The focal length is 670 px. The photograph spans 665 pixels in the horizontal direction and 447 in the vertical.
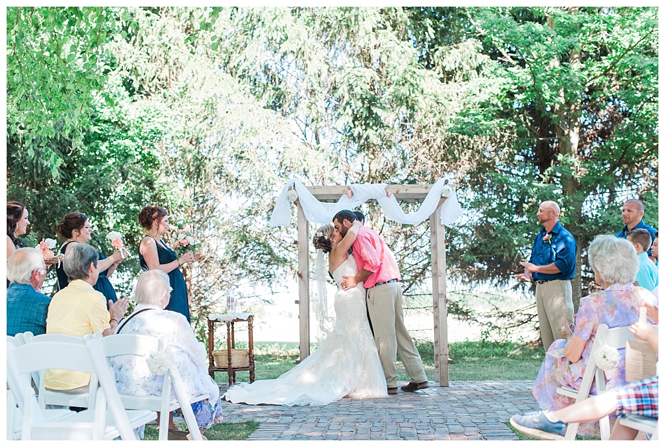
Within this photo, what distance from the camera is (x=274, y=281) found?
11.7 meters

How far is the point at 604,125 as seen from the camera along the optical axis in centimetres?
1137

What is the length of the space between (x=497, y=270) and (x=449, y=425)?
7.00 meters

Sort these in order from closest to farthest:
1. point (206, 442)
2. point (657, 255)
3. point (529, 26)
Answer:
point (206, 442), point (657, 255), point (529, 26)

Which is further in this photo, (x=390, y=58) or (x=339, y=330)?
(x=390, y=58)

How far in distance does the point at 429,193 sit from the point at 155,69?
256 inches

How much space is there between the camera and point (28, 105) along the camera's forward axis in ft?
21.2

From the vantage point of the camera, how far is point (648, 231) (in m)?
5.60

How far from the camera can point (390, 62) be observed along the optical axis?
1072 centimetres

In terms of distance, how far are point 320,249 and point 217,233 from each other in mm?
5115

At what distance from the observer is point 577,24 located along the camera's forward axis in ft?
32.8

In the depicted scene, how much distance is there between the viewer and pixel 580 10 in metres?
10.8

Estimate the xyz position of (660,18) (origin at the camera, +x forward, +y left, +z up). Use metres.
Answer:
(3.52, -1.73, 1.08)

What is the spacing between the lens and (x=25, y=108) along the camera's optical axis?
653cm

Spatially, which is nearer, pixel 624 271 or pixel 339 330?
pixel 624 271

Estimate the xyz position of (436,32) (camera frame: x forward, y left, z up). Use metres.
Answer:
(11.48, -1.79, 3.29)

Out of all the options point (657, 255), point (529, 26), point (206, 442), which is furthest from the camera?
point (529, 26)

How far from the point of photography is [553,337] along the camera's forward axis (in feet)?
20.2

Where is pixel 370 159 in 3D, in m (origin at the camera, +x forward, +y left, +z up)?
(11.20, -0.63, 1.08)

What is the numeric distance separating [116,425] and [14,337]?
64 centimetres

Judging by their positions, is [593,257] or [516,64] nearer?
[593,257]

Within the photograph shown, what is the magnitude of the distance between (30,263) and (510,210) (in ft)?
27.2

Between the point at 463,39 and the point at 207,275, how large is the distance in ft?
19.5
